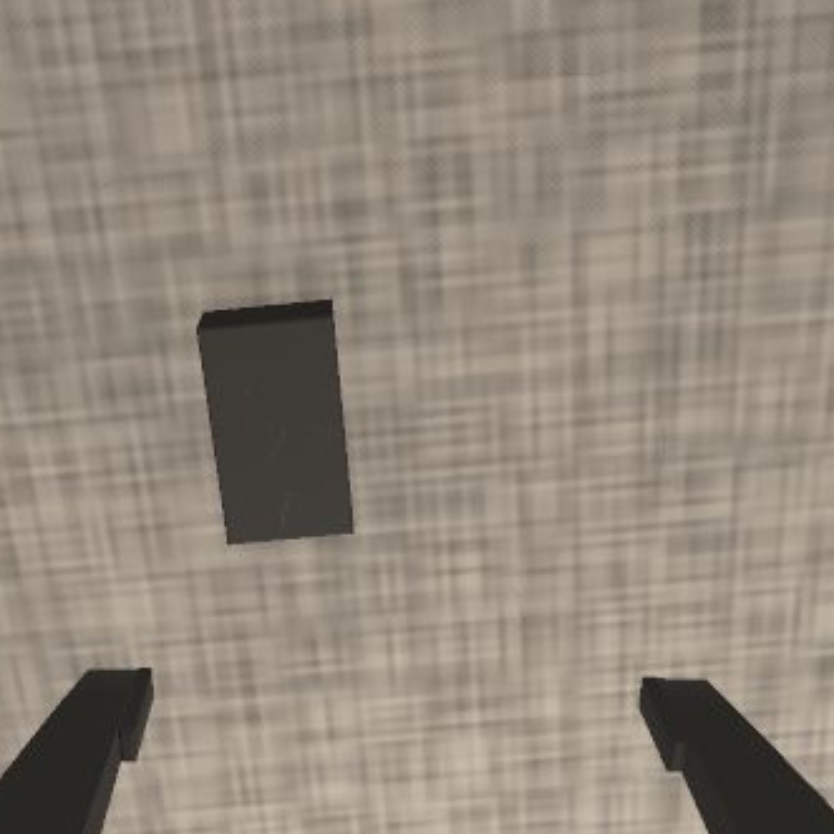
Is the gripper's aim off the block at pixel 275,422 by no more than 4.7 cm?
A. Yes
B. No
A
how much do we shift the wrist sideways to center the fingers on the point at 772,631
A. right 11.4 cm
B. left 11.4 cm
A
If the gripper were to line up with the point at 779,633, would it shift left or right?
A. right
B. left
A
